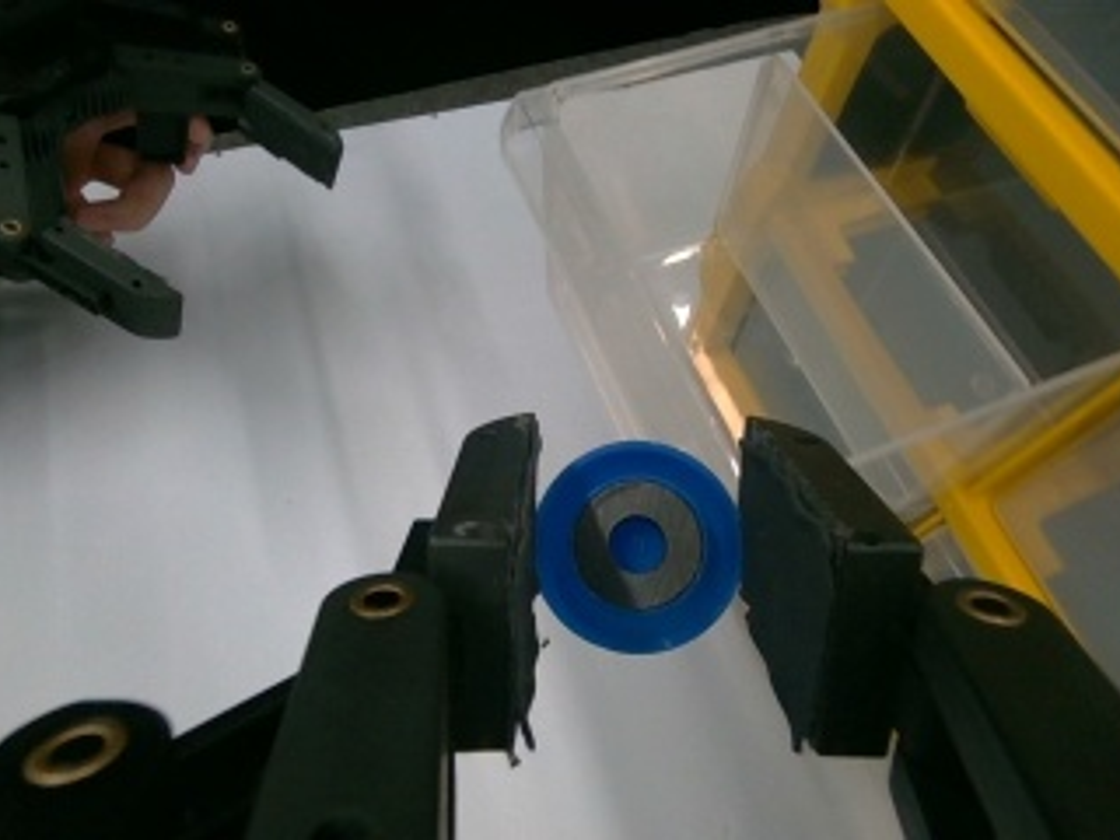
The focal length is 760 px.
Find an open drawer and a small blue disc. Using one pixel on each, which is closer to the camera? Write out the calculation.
Open drawer: at (645, 225), depth ≈ 24.7 cm
Small blue disc: at (635, 544), depth ≈ 8.8 cm
Depths: 8.8 < 24.7
Closer: small blue disc
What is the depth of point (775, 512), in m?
0.084
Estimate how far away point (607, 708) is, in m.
0.310
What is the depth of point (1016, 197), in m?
0.225
